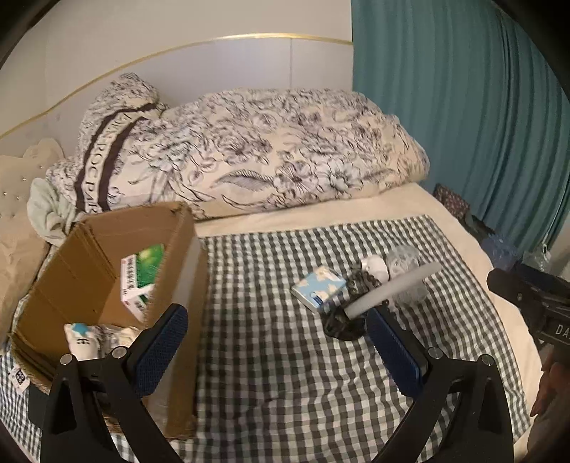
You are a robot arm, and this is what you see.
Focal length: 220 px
1. Of the two, the green medicine box near <143, 274> and the light blue packet near <319, 289>, which is closest to the camera?
the green medicine box
2. How far into the scene is the spot at pixel <299, 390>, counting from the camera? Roughly is fine.
0.22 m
3. Compare the depth of the cardboard box near <100, 246> and the checked blanket near <271, 356>; which is closer to the camera?
the checked blanket
4. What is the distance between the white stick near <392, 289> and the floral duvet near <271, 150>, measured point to point? Roughly is fine.
0.39 m
